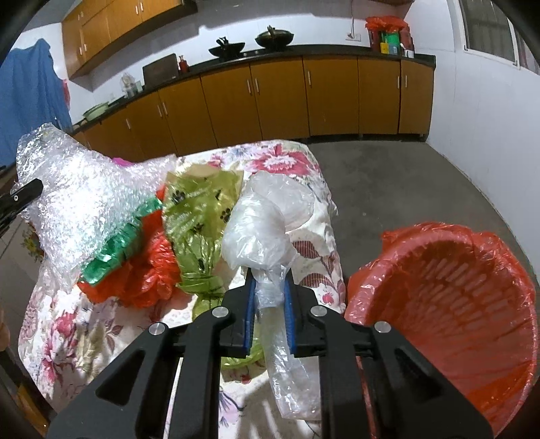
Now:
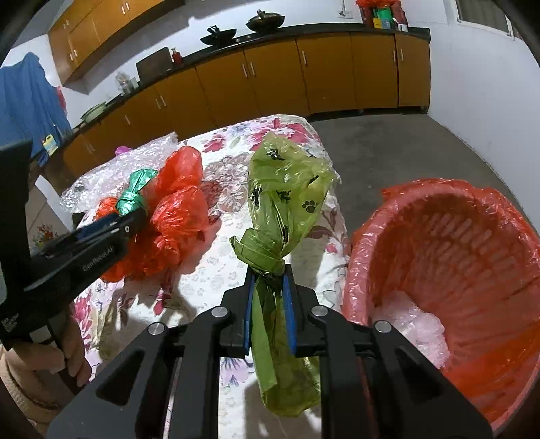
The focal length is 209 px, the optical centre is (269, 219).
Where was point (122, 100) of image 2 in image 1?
[125, 102]
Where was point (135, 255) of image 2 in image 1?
[125, 287]
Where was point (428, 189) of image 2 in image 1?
[428, 235]
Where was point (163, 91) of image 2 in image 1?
[166, 98]
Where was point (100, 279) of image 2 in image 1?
[87, 298]
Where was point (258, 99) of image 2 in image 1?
[259, 117]
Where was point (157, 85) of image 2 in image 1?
[161, 91]
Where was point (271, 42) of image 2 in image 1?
[278, 59]
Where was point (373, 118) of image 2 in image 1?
[372, 143]
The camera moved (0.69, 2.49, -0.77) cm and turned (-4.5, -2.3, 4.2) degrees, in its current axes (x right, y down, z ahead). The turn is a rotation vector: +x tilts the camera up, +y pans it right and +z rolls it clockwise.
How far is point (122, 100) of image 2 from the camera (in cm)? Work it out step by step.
Match in image 1: (125, 102)
Lens distortion: too large to triangulate
Depth: about 125.6 cm
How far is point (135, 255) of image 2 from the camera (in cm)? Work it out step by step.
Match in image 1: (125, 287)
Lens distortion: too large to triangulate
Depth: about 16.8 cm
